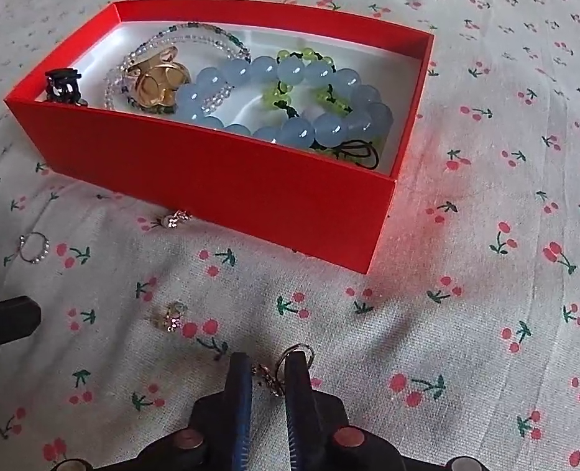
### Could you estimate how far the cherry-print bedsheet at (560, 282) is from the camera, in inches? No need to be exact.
about 5 inches

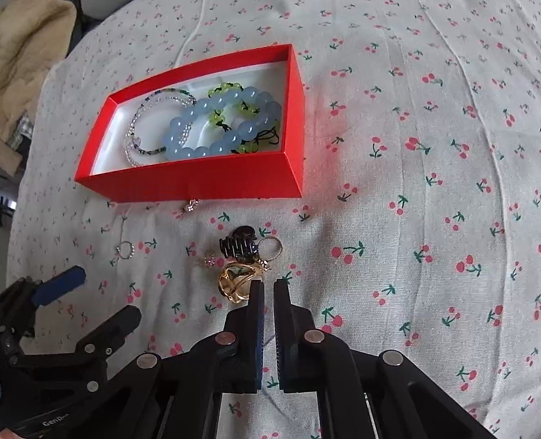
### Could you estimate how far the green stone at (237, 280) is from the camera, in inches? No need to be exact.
about 6 inches

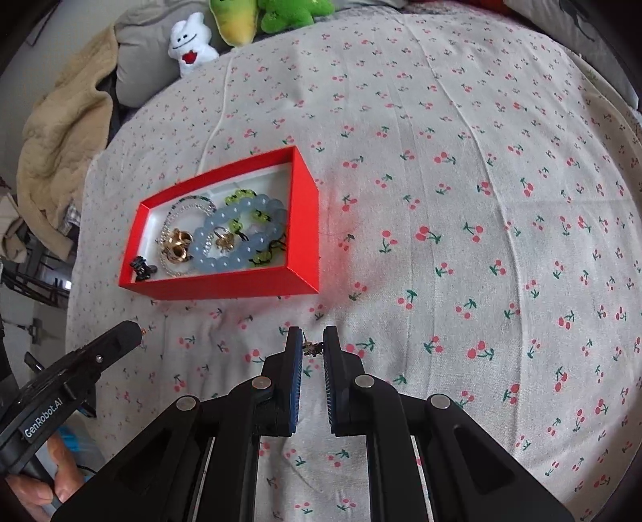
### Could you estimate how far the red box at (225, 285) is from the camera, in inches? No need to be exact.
about 6 inches

